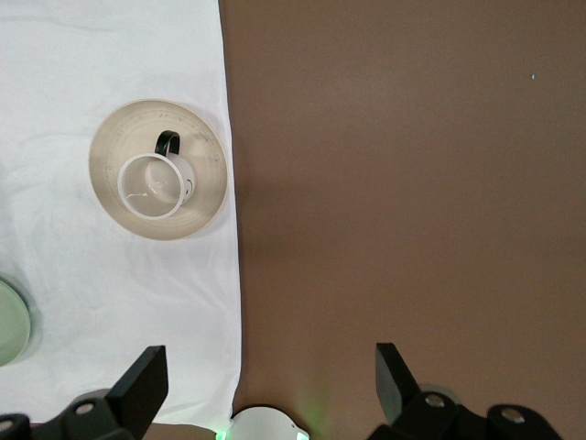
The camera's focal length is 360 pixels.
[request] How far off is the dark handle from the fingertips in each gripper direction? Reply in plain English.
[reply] The move is 0.171 meters to the left, 0.133 meters up and 0.370 meters forward.
